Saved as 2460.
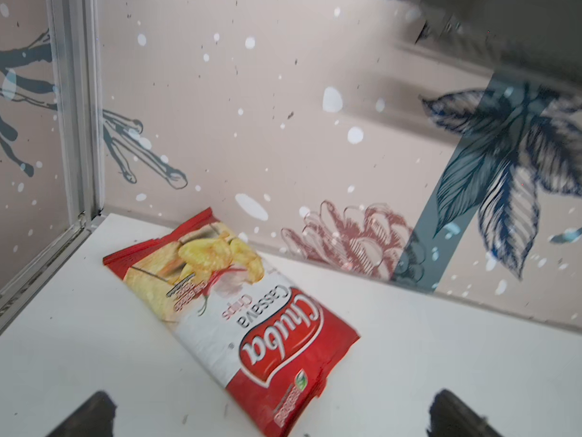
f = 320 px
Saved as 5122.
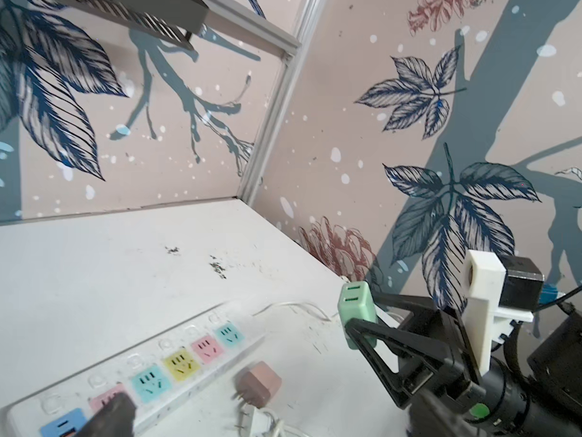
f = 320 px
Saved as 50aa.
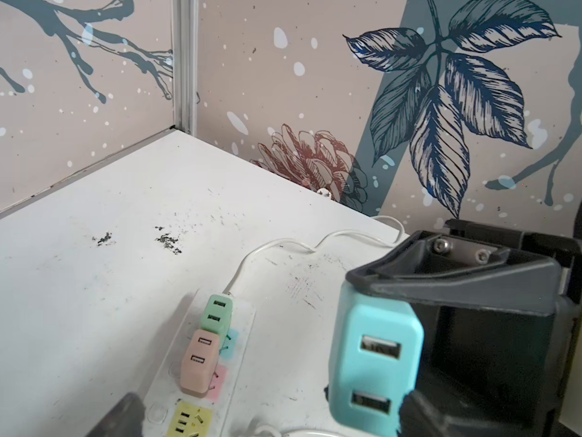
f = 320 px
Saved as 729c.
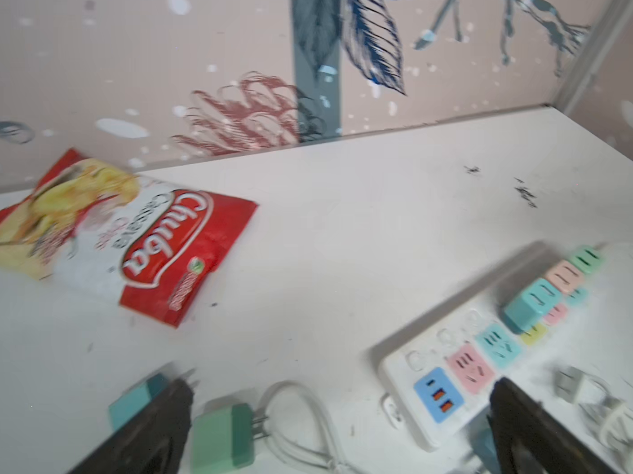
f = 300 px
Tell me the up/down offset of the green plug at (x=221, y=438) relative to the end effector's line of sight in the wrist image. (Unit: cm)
Down: 17.0 centimetres

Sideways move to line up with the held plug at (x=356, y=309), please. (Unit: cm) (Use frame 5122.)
Right: 8.0 centimetres

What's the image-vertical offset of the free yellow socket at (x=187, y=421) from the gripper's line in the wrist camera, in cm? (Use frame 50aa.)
Down: 20.0 centimetres

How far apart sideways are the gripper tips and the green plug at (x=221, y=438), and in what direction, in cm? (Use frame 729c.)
Left: 9.4 centimetres

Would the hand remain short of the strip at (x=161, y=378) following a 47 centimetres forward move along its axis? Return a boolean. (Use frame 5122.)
False

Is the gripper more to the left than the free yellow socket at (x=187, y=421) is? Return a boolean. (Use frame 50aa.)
False

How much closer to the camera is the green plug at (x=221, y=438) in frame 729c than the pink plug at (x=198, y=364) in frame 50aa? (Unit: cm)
4.5 centimetres

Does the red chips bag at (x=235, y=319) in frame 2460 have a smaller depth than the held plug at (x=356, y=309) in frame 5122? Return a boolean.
False

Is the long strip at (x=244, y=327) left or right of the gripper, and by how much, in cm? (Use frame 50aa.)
Left: 2.7 centimetres

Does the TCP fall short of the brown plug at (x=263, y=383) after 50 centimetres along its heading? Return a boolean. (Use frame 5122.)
False

